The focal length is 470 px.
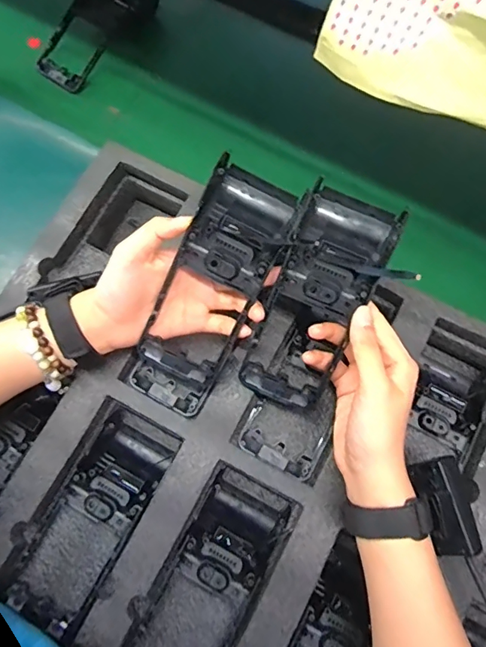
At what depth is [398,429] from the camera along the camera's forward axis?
1.099 feet

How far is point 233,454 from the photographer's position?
16.05 inches

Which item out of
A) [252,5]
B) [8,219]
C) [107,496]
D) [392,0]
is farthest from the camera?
[252,5]

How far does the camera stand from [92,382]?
1.387 feet

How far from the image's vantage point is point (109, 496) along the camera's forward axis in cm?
42.2

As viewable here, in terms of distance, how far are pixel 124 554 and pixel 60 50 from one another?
621 millimetres

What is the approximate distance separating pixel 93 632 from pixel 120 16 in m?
0.689

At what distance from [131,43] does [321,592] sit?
2.220 ft

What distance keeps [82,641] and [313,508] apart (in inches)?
8.26

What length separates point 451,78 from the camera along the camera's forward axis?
0.267 meters

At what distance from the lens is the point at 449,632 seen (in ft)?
1.073

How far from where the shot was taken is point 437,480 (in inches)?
13.97

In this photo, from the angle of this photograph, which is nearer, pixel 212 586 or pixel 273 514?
pixel 212 586

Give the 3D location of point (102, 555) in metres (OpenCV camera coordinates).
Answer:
(-0.122, 0.201, 0.406)

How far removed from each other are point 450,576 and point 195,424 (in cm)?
24.2

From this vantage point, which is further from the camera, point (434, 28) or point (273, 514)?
point (273, 514)

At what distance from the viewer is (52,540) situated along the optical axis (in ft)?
1.353

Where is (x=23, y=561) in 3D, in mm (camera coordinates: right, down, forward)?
(-190, 206, 408)

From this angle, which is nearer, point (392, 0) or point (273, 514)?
point (392, 0)

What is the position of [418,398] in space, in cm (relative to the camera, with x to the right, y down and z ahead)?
(16.6, 7.1, 44.5)

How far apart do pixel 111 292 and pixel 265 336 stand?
0.150 m

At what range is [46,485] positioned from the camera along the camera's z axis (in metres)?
0.402

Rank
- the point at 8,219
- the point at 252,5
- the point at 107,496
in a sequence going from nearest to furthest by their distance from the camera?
the point at 107,496
the point at 8,219
the point at 252,5
